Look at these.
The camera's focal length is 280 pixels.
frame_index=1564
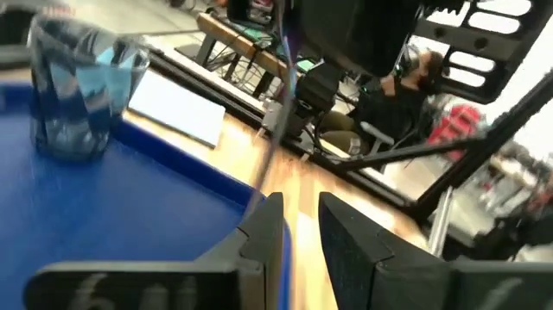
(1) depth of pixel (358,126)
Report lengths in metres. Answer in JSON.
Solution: {"value_m": 1.966}
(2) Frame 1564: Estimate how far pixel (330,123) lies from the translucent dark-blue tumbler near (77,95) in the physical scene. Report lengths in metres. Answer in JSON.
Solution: {"value_m": 2.021}
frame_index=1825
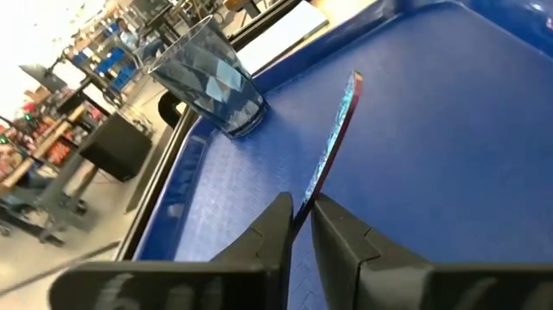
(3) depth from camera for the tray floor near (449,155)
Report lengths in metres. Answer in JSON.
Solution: {"value_m": 0.164}
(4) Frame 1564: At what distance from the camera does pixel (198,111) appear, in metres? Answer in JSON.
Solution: {"value_m": 0.502}
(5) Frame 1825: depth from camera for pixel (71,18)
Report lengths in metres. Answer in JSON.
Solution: {"value_m": 4.267}
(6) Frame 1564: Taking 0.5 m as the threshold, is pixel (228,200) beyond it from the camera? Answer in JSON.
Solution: {"value": false}
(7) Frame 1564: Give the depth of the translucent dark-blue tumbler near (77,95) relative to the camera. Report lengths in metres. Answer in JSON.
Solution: {"value_m": 0.240}
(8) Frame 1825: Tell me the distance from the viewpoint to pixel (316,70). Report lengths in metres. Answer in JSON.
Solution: {"value_m": 0.333}
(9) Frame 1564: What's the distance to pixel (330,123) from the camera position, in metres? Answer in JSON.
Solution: {"value_m": 2.164}
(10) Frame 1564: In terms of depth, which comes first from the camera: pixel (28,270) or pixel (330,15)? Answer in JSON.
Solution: {"value": "pixel (330,15)"}
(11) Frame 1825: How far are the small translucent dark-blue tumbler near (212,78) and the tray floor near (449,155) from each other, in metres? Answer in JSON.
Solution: {"value_m": 0.221}
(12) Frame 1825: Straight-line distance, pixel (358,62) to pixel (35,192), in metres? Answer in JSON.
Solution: {"value_m": 3.431}
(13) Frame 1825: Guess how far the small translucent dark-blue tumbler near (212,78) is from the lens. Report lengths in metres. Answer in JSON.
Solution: {"value_m": 0.283}
